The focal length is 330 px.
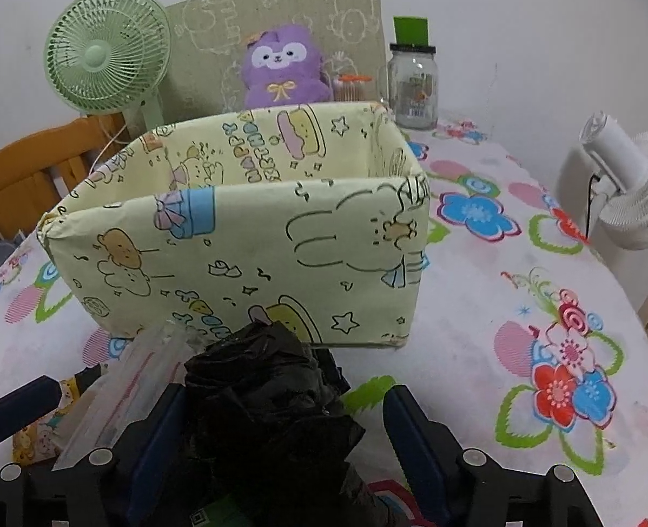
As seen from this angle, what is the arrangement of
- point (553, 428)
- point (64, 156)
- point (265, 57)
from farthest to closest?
point (64, 156), point (265, 57), point (553, 428)

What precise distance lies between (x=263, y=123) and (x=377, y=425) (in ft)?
0.727

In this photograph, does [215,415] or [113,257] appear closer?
[215,415]

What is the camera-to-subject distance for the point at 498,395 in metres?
0.149

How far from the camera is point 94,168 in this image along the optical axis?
659 mm

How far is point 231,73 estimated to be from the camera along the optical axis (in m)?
0.560

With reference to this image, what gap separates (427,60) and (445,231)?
325mm

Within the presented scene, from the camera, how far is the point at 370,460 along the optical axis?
13.0 cm

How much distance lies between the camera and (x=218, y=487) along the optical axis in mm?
99

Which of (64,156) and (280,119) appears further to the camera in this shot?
(64,156)

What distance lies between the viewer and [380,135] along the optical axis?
0.194m

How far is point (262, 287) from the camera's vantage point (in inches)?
5.87

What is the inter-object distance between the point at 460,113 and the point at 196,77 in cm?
52.5

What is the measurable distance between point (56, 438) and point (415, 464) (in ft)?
0.450

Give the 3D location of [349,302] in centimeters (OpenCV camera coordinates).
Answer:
(1.2, 1.8, 15.5)

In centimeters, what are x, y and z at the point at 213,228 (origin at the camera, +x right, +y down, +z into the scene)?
(-4.4, -1.5, 12.8)

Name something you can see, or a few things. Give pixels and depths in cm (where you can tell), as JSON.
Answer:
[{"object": "floral tablecloth", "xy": [506, 280], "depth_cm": 21.4}, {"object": "white fan", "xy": [636, 193]}, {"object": "pale yellow cartoon-print box", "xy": [236, 258], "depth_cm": 13.8}, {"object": "crumpled black plastic bag", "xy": [284, 437], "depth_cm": 8.4}]

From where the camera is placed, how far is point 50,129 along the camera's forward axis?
56.3cm
